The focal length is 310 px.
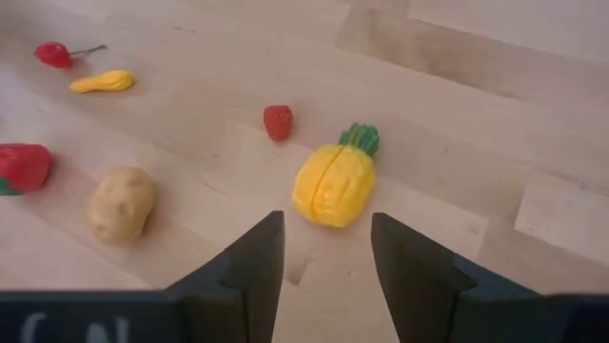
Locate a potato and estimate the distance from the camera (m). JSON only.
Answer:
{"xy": [121, 202], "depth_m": 0.217}

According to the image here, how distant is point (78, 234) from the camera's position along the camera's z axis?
9.92 inches

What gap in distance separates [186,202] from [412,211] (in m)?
0.171

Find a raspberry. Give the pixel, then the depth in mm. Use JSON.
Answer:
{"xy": [277, 121], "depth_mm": 235}

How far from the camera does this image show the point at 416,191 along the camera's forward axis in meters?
0.215

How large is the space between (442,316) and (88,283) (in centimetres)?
26.7

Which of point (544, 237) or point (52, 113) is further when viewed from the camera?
point (52, 113)

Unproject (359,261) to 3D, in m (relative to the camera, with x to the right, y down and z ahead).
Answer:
(0.038, 0.061, 0.208)

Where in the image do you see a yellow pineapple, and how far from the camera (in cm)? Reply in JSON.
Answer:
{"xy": [332, 183], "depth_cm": 18.7}

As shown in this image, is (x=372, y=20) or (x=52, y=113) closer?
(x=372, y=20)

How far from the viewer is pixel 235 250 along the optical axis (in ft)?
0.230

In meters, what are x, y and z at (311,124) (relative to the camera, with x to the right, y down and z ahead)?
(0.007, -0.036, 0.245)

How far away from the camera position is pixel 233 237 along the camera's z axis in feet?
0.750

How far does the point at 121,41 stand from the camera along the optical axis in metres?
0.306

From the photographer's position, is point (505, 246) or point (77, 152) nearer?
point (505, 246)

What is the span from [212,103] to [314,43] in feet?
0.336

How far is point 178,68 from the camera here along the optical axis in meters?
0.285

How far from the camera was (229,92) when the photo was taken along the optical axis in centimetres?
26.7

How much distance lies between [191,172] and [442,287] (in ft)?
0.728

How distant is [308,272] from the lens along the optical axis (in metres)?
0.212
